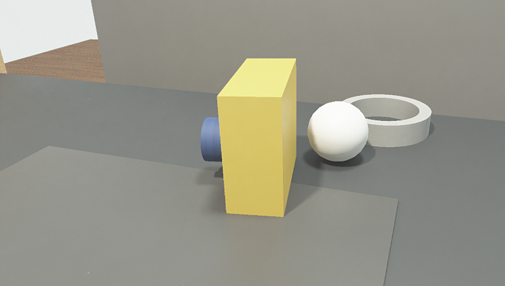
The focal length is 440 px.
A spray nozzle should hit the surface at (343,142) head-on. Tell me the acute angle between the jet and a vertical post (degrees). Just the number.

88

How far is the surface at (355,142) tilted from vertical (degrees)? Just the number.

0

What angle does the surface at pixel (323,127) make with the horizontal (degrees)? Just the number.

63

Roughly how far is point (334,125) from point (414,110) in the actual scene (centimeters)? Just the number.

15

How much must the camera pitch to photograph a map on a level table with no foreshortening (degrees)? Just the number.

66

